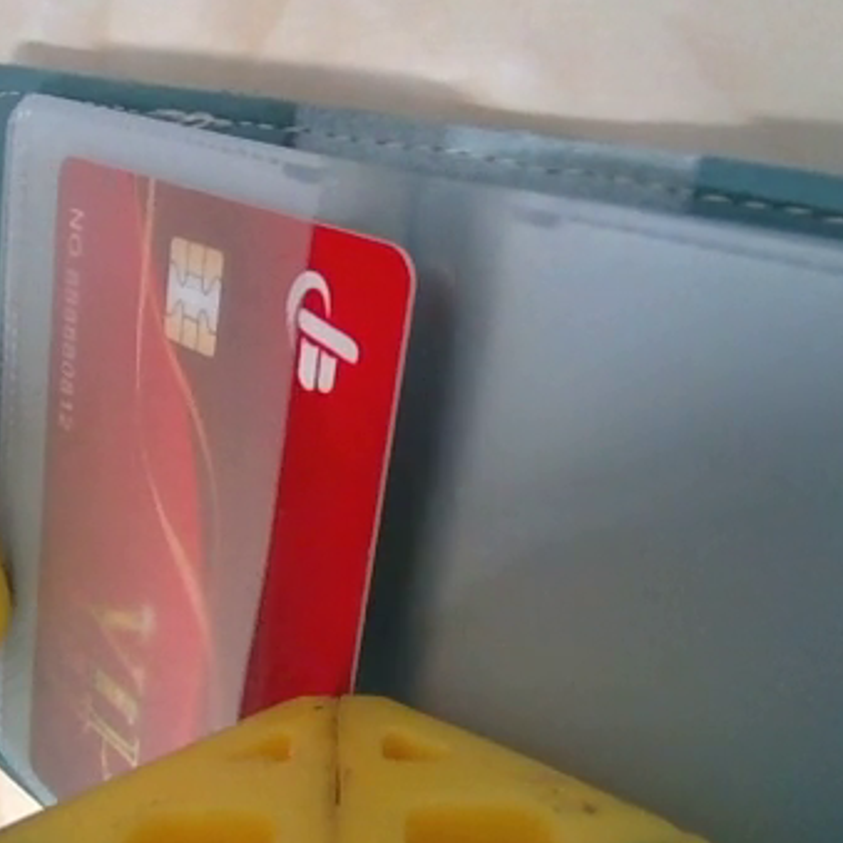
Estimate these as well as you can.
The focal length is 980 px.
If the red VIP card at <227, 331> were pushed a little toward the right edge of the frame, would it get farther from the centre?
Answer:
no
From the middle of the image, which direction, right or left, should a sideways sweep go so that it reaches the border having never met the card holder at <759, 530>?
Answer:
left
Suppose the card holder at <759, 530> gets nudged to the right in the picture; would it end up more centred?
Answer:
no
